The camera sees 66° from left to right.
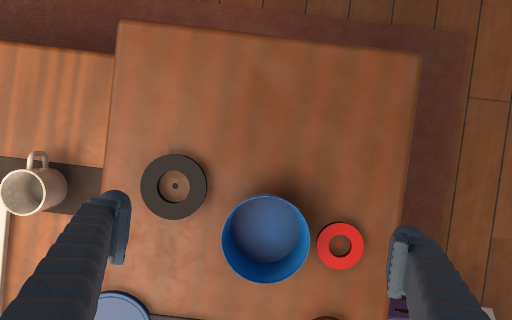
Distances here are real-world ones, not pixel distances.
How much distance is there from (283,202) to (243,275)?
107 millimetres

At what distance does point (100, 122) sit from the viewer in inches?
33.32

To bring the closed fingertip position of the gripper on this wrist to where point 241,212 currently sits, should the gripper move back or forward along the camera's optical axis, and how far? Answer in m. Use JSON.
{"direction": "forward", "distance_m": 0.211}

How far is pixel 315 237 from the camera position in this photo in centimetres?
51.1

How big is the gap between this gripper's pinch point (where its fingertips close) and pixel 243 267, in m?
0.192

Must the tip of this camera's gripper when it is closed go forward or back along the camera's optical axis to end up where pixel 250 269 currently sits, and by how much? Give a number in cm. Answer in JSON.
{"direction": "forward", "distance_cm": 18.2}

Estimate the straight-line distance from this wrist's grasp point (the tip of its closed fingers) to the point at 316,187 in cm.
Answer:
22.5

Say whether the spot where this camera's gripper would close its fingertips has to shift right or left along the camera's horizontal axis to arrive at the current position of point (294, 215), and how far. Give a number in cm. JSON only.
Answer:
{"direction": "right", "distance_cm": 4.8}

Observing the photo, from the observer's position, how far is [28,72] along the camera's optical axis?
2.766 feet

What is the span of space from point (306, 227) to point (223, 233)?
0.097 m

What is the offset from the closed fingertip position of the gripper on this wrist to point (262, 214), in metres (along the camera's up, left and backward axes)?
(-0.011, -0.006, -0.211)

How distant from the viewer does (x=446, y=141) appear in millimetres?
1273

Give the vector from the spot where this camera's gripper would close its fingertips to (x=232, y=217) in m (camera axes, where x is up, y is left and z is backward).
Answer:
(-0.015, 0.033, -0.211)

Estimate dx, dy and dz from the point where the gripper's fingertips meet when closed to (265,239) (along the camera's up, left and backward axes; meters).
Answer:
(-0.044, -0.010, -0.212)

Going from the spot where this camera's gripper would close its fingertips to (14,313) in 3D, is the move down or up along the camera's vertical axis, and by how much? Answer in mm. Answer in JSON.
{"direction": "up", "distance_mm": 17}

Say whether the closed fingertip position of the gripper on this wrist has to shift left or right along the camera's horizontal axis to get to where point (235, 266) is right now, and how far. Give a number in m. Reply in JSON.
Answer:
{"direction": "left", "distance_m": 0.026}

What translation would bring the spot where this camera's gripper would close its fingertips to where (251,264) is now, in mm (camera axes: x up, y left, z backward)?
(-73, 8, -199)

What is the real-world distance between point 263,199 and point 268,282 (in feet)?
0.347

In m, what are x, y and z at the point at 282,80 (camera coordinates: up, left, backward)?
(0.102, -0.034, -0.503)

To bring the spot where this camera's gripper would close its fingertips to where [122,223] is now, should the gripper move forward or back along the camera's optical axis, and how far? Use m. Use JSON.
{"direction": "back", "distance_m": 0.042}
